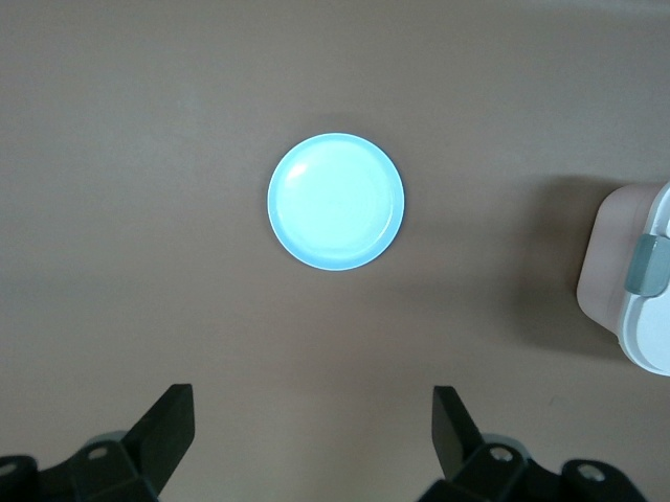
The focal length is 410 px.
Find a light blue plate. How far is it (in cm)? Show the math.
Position in the image: (336, 196)
Edge pixels: (336, 133), (336, 270)
Size in pixels = 270 − 133 = 137 px
True size ≈ 18.7 cm
Distance = focal length × true size ÷ size in pixels = 410 × 18.7 ÷ 137 = 56.0 cm
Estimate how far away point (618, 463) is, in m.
0.640
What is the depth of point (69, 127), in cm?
55.2
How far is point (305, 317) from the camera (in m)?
0.599
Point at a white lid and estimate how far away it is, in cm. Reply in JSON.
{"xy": [645, 313], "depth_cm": 43.4}
